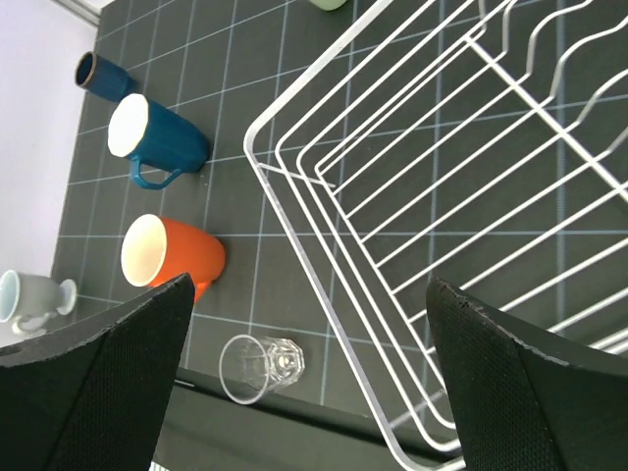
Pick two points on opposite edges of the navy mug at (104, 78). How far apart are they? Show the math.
Physical size ≈ 6.0 cm
Opposite edges: (97, 94), (112, 63)
Size in pixels = √((112 − 97)² + (94 − 63)²) = 34 px
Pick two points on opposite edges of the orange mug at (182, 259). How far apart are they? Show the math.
Physical size ≈ 12.0 cm
Opposite edges: (123, 245), (222, 270)
Size in pixels = √((222 − 123)² + (270 − 245)²) = 102 px
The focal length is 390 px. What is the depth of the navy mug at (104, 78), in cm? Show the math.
Distance from the camera = focal length × physical size / size in pixels = 390 × 6.0 / 34 = 68.8 cm
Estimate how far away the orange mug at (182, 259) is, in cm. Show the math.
Distance from the camera = focal length × physical size / size in pixels = 390 × 12.0 / 102 = 45.9 cm
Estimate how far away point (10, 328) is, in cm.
74.4
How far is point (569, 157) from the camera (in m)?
0.311
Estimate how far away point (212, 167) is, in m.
0.547
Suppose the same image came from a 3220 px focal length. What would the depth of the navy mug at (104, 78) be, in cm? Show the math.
Distance from the camera = focal length × physical size / size in pixels = 3220 × 6.0 / 34 = 568.2 cm
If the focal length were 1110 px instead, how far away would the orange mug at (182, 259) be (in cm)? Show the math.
Distance from the camera = focal length × physical size / size in pixels = 1110 × 12.0 / 102 = 130.6 cm
